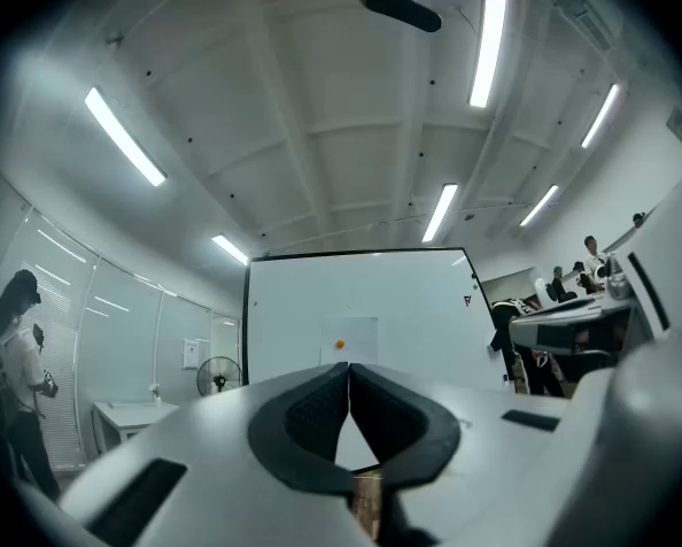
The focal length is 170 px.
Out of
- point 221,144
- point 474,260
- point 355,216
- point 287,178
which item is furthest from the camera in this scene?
point 474,260

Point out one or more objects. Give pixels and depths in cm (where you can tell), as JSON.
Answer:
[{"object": "bench", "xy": [125, 411]}, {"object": "fan", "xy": [217, 377], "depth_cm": 278.0}]

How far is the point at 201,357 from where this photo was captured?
2.84m

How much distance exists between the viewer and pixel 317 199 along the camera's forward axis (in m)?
3.01

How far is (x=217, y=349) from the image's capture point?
130.85 inches

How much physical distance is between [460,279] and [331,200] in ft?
9.60

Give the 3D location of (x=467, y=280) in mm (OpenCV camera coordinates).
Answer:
(717, 40, 844)

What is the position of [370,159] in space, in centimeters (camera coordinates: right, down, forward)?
(46.2, -187.3, 252.1)

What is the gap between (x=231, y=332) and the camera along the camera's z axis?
388.1 cm

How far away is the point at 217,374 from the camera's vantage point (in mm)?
2886

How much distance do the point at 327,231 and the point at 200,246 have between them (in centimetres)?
280.6

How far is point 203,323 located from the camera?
10.098ft

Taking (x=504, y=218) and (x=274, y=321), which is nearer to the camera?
(x=274, y=321)

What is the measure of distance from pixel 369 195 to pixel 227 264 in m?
3.44

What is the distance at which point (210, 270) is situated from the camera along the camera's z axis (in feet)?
11.44

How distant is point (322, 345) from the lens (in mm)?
628

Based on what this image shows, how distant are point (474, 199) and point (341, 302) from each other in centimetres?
421.3

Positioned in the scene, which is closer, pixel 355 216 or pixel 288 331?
pixel 288 331
